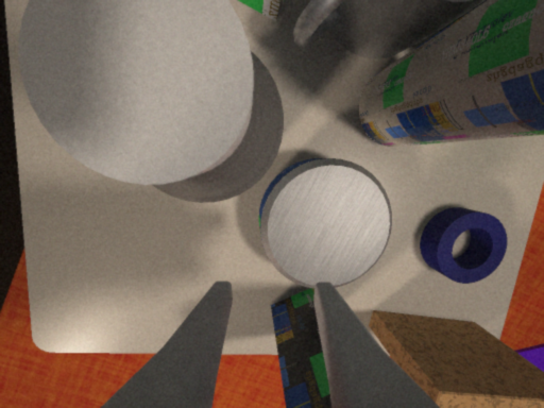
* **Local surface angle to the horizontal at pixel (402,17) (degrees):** 89
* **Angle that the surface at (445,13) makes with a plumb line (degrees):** 1
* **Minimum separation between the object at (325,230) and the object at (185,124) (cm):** 1.5
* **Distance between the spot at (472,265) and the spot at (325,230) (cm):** 13.0
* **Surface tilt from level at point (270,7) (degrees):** 90
